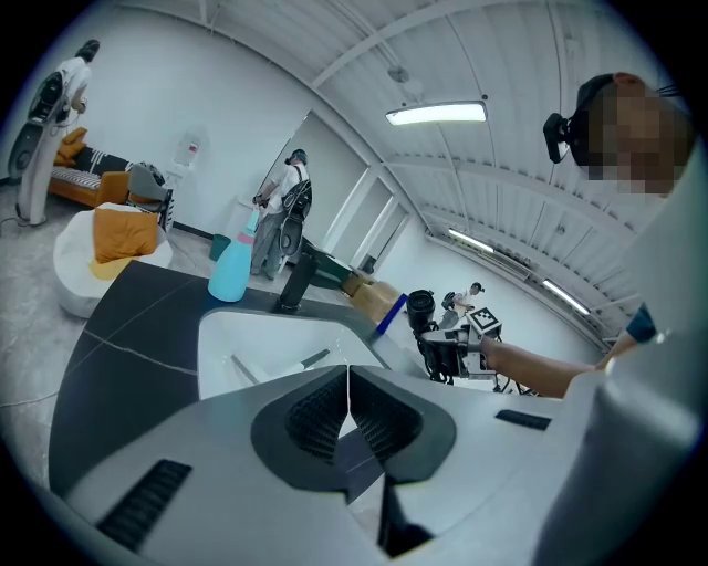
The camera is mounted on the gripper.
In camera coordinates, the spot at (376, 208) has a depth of 3947 millimetres.
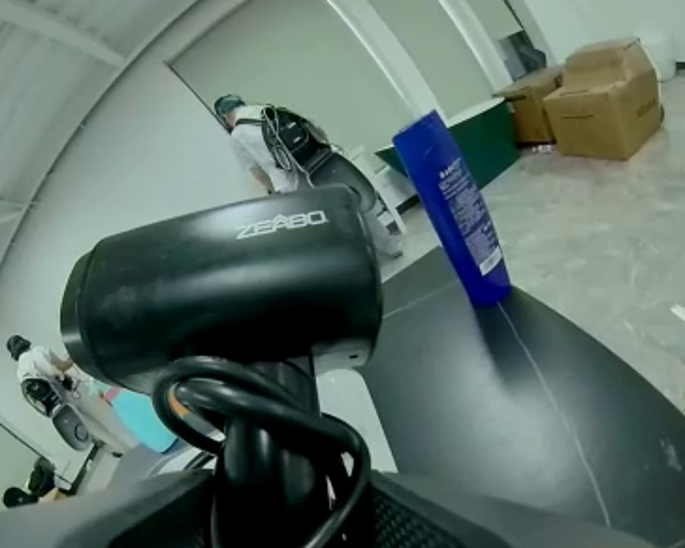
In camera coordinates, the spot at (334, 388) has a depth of 323 millimetres.
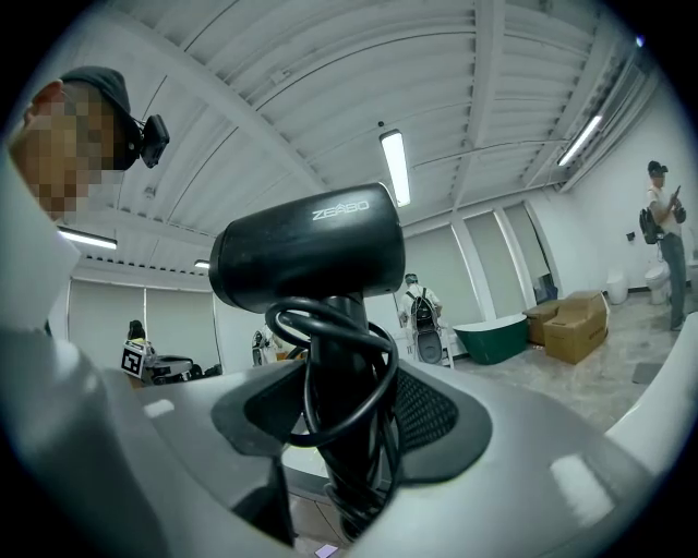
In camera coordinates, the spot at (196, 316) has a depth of 3440 millimetres.
